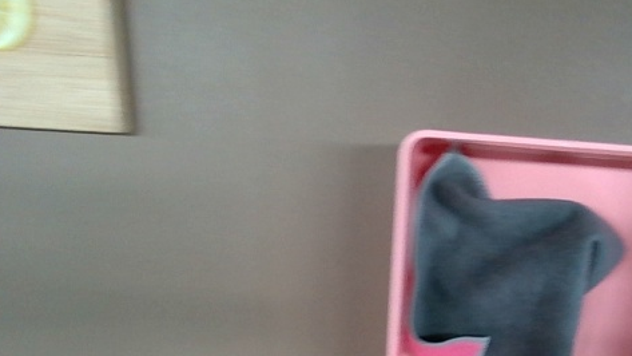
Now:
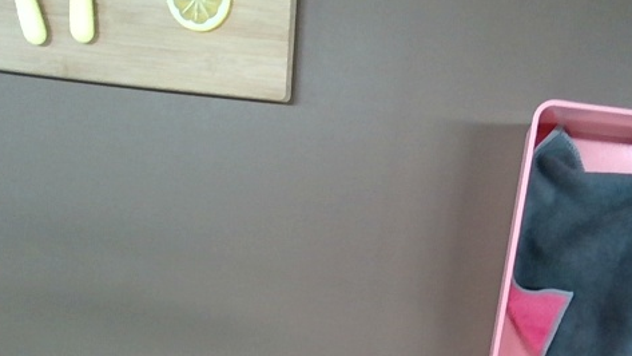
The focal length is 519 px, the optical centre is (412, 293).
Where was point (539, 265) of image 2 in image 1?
[447, 308]
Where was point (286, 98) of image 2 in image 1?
[124, 128]
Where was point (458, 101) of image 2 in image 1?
[333, 120]
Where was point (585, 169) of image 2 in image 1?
[490, 196]
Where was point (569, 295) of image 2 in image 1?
[485, 340]
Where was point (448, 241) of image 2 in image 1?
[339, 285]
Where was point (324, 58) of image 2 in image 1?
[162, 76]
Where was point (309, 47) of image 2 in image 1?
[142, 63]
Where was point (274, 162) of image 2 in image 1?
[121, 205]
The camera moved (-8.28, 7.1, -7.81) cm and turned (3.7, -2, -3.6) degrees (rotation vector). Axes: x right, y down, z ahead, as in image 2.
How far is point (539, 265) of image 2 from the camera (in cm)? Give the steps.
Match in image 1: (447, 308)
Lens distortion: small
With the camera's turn undone = (447, 308) rotated by (-3.7, 2, 3.6) degrees = (463, 344)
Shift in y = 344 − 265 = 79 px
Pixels from centre = 344 − 293 = 51 px
Depth = (focal length × move down − pixels from centre × move ahead) ÷ shift = (519 × 7.1 − 51 × (-7.81)) ÷ 79 = (3684.9 − (-398.31)) ÷ 79 = 4083.21 ÷ 79 = 51.7 cm
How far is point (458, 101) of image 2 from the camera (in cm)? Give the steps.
Match in image 1: (333, 120)
Lens distortion: small
With the camera's turn undone = (333, 120) rotated by (-3.7, 2, 3.6) degrees = (362, 153)
Shift in x = 362 − 458 = -96 px
Pixels from centre = 362 − 412 = -50 px
Depth = (focal length × move right − pixels from centre × move ahead) ÷ shift = (519 × (-8.28) − (-50) × (-7.81)) ÷ (-96) = (-4297.32 − 390.5) ÷ (-96) = -4687.82 ÷ (-96) = 48.8 cm
